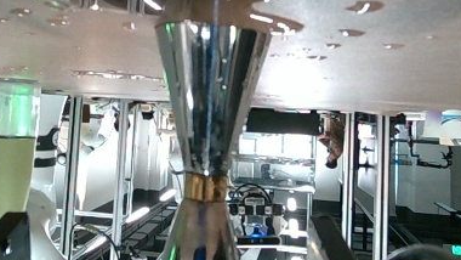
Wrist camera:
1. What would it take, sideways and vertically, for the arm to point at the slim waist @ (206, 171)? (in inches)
right by 0.5; up by 1.0
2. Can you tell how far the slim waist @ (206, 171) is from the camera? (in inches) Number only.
6.1
